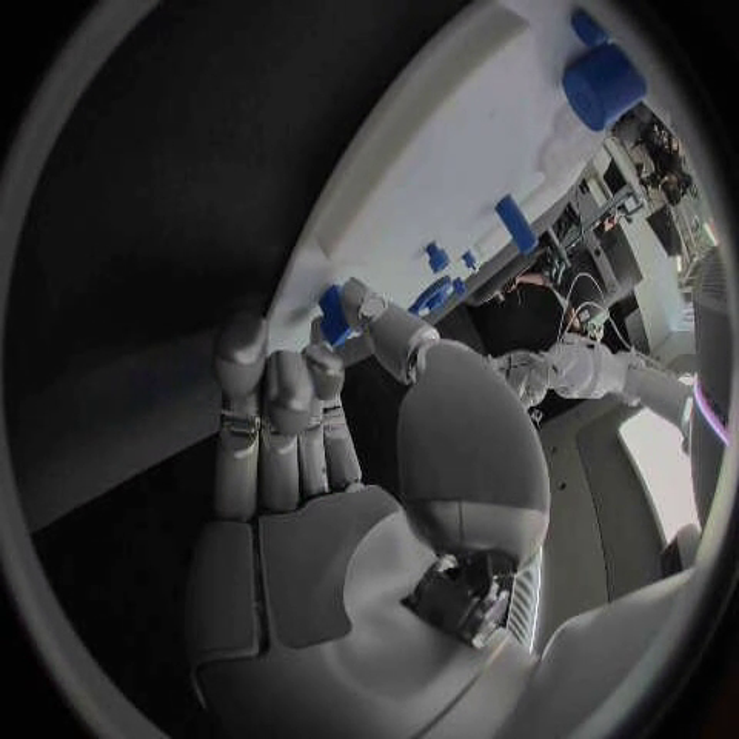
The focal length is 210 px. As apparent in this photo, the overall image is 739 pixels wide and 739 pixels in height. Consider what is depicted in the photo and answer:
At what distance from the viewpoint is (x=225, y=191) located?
4.9 cm

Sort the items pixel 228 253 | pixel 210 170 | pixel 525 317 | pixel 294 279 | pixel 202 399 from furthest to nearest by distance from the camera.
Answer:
pixel 525 317 > pixel 202 399 > pixel 294 279 > pixel 228 253 > pixel 210 170

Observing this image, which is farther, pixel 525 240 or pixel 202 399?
pixel 202 399

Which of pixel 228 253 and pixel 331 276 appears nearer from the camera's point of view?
pixel 228 253

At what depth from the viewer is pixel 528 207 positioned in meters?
0.172

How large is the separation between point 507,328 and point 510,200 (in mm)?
3849

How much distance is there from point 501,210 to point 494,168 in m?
0.050

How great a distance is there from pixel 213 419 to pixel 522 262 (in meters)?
1.639

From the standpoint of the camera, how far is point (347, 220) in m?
0.069

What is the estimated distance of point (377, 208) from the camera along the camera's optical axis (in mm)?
68

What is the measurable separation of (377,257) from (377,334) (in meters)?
0.033

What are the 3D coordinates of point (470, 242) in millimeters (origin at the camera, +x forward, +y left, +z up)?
(202, -122, 115)

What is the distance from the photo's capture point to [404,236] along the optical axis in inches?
3.74

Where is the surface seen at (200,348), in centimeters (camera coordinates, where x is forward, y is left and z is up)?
(9.8, 9.3, 0.9)

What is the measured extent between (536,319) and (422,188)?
398.4 centimetres

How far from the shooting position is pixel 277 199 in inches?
2.51

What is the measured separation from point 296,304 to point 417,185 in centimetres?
8.3

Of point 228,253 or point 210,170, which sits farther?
point 228,253

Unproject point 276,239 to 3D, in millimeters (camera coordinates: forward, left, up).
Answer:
(79, 37, 45)

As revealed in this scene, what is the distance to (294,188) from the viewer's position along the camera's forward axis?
0.064m

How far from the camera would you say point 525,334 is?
2920mm

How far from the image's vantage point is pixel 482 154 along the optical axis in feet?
0.210

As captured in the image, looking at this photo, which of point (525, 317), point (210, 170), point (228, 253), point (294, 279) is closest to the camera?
point (210, 170)
